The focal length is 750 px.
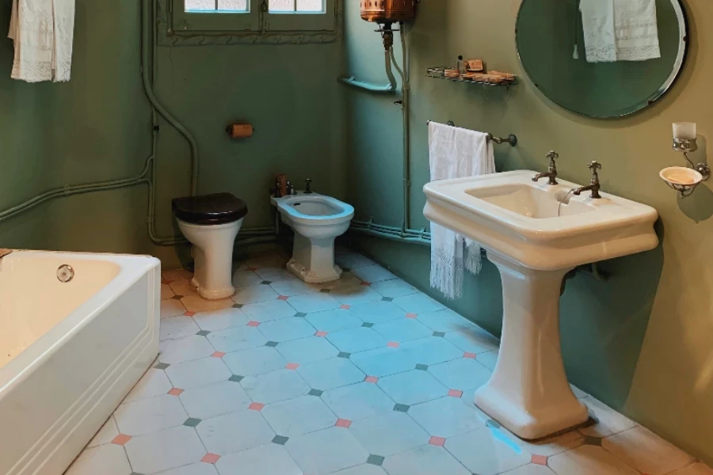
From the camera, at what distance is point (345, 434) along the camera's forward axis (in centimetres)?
271

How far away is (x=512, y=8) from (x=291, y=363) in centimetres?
176

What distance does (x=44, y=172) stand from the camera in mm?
3594

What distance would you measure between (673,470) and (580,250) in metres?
0.82

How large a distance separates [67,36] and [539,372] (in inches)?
95.3

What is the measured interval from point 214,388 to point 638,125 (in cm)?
189

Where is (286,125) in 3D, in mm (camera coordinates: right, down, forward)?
(-420, -671, 4477)

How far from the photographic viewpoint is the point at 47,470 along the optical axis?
234 cm

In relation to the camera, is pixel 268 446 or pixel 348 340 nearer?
pixel 268 446

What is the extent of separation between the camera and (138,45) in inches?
156

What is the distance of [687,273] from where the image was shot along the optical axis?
2510 mm

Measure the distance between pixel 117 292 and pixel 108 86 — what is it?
1454 mm

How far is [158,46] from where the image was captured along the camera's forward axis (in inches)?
159

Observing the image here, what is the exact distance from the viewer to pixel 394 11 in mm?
3582

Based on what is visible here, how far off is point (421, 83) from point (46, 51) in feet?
5.65

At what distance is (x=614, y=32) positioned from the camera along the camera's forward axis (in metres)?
2.61

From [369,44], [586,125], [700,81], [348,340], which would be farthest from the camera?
[369,44]

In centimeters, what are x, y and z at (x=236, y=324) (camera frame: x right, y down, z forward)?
(-58, 42, 362)

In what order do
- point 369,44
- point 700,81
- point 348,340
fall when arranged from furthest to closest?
point 369,44, point 348,340, point 700,81

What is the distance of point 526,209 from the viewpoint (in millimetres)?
2934

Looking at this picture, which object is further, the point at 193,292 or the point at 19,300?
the point at 193,292

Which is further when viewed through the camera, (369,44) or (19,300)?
(369,44)

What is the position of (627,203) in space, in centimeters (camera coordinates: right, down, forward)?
(94, -12, 261)
